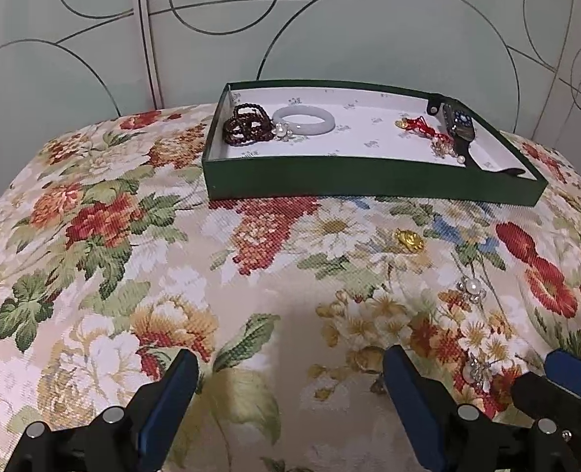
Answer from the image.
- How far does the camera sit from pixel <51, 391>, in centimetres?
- 11.2 centimetres, roughly.
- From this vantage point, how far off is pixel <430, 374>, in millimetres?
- 130 millimetres or so.
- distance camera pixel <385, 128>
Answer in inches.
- I'd say 13.0 inches.
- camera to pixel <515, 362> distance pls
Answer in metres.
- I'd estimate 0.131 metres.
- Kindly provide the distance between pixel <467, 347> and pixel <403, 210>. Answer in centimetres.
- It's about 11.5 centimetres.
